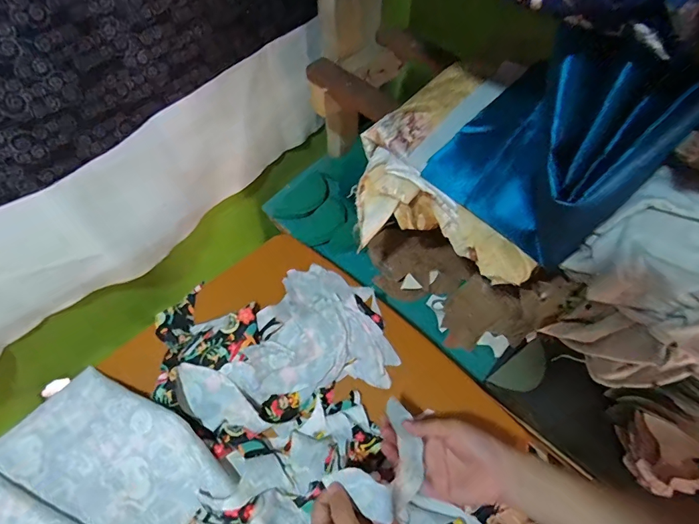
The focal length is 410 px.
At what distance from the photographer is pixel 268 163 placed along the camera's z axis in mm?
831

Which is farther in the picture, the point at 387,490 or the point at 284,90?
the point at 284,90

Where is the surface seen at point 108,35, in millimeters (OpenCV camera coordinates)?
(-272, -255, 471)

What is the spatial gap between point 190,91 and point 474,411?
23.04 inches

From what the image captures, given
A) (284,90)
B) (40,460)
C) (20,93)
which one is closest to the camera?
(20,93)

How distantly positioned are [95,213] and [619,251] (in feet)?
2.100

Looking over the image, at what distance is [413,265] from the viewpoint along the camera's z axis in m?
0.720

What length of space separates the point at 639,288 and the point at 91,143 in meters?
0.631

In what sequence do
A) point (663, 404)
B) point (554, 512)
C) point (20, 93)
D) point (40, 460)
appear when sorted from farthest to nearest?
point (663, 404) > point (40, 460) > point (20, 93) > point (554, 512)

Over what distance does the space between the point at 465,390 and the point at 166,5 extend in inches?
23.96

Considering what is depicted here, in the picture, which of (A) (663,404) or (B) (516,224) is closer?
(B) (516,224)

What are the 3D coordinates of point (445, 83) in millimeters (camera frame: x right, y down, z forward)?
(118, -218, 516)

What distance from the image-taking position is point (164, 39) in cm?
52.8

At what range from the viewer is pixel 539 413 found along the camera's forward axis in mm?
610

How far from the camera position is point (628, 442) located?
579 millimetres

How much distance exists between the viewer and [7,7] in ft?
1.268

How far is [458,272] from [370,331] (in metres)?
0.216

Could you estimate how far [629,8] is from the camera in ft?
0.963

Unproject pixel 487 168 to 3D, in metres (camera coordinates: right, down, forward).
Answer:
(0.148, -0.099, 0.446)

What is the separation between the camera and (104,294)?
827mm

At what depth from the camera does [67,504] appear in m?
0.457

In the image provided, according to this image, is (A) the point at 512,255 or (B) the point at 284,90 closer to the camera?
(A) the point at 512,255

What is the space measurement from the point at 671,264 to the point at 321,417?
403 millimetres
